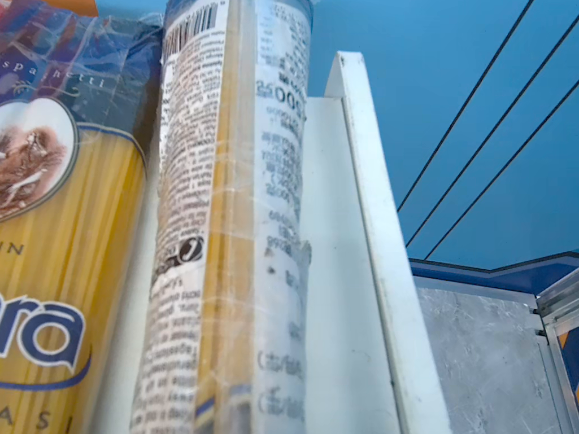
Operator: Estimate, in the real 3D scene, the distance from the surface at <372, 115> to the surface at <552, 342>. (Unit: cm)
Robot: Estimated: 56 centimetres.
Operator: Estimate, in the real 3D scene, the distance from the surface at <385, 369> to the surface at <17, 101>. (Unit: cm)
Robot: Estimated: 16 centimetres.
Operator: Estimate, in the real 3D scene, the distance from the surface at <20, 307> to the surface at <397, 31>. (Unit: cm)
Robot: Estimated: 32 centimetres.
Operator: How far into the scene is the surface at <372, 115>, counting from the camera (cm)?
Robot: Around 17 centimetres.
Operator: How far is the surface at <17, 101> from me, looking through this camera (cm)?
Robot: 13 centimetres.
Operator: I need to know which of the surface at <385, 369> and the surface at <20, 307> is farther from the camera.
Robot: It would be the surface at <385, 369>.
